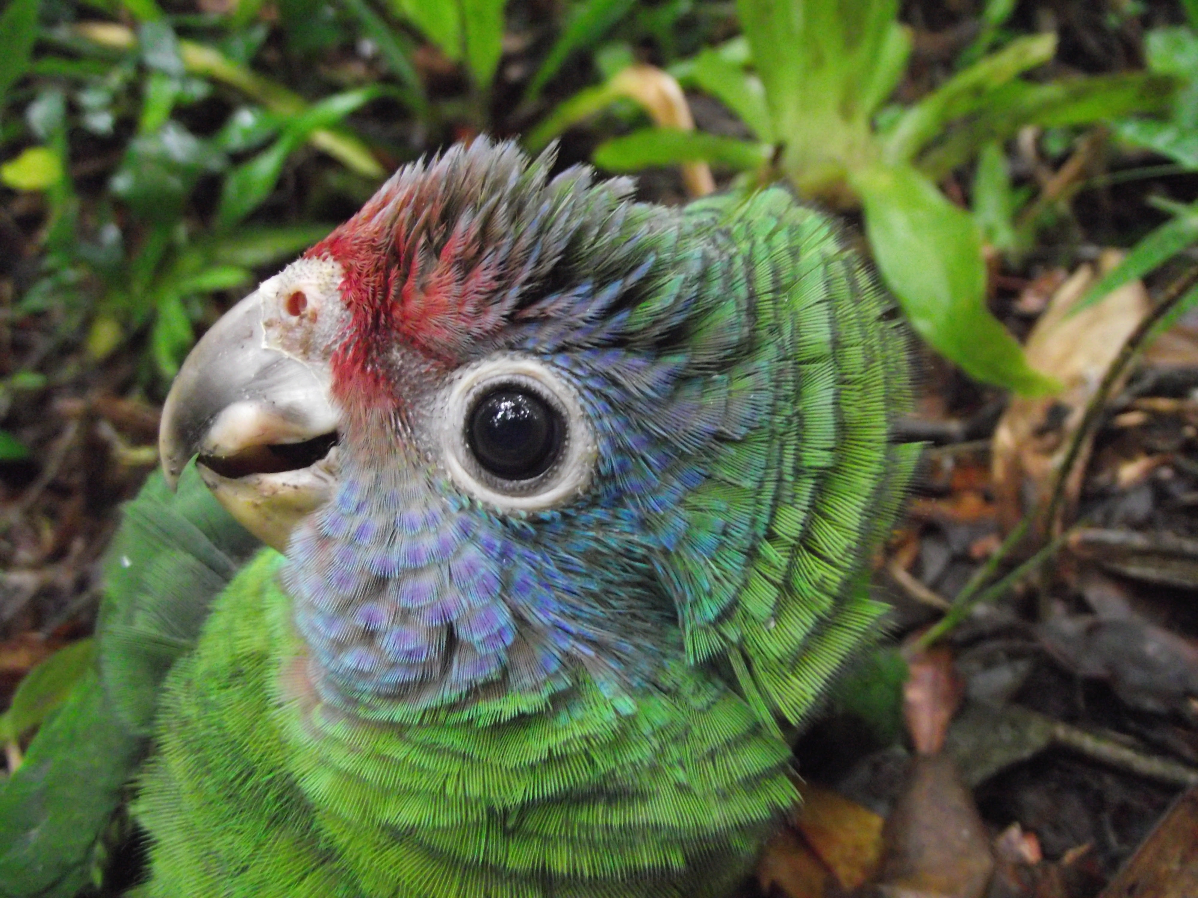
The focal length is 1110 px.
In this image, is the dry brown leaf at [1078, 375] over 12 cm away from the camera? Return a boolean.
True

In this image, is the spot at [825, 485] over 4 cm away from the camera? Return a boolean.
True

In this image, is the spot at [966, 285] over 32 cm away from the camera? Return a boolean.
False

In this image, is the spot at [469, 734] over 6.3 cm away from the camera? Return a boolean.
True

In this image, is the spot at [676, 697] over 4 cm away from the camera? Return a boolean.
True

